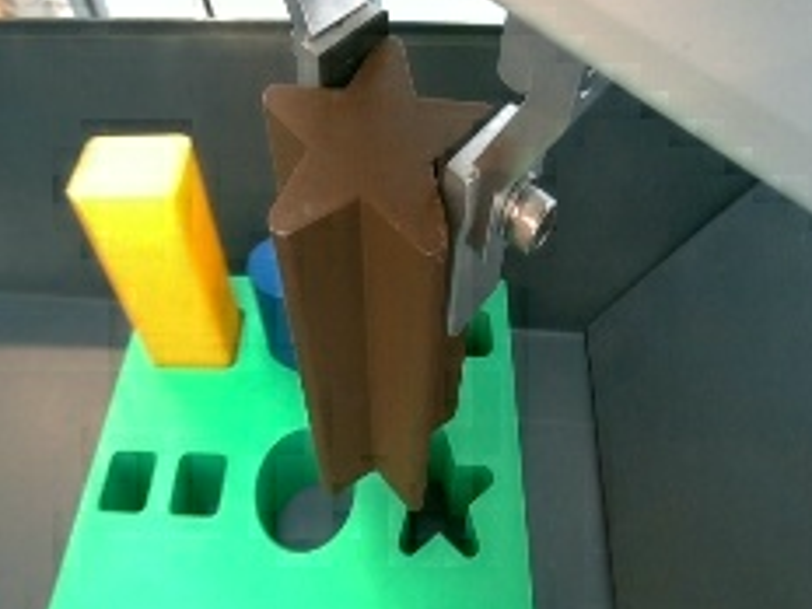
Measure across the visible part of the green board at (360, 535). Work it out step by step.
True span ~ 22.5 cm
Endpoints: (75, 535), (523, 535)
Span in the image = 523 - 75 = 448 px
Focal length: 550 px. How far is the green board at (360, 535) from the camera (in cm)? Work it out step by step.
Distance = focal length * true span / span in the image = 550 * 22.5 / 448 = 27.6 cm
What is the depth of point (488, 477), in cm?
28.6
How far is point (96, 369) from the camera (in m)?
0.39
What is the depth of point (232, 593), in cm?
26.0
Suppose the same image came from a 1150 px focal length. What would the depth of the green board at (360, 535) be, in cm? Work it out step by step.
Distance = focal length * true span / span in the image = 1150 * 22.5 / 448 = 57.8 cm
